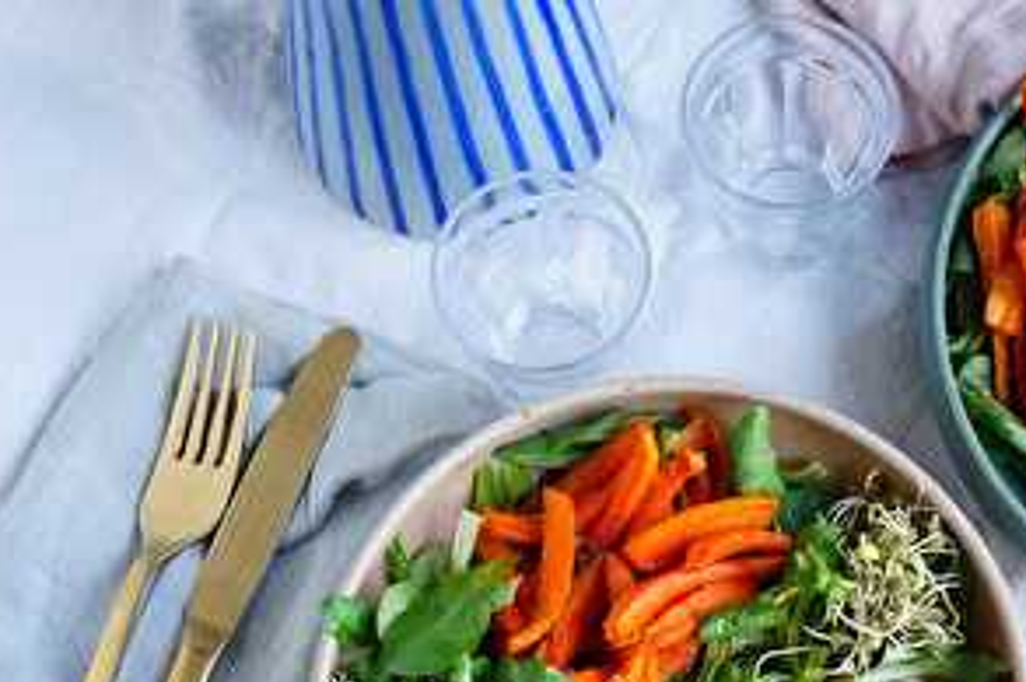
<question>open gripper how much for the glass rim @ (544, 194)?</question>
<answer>7 cm</answer>
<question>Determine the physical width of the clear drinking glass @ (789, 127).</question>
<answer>7 cm</answer>
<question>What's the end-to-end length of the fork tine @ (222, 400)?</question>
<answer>4 cm</answer>
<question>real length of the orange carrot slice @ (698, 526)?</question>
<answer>4 cm</answer>
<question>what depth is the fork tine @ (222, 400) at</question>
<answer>95 cm</answer>
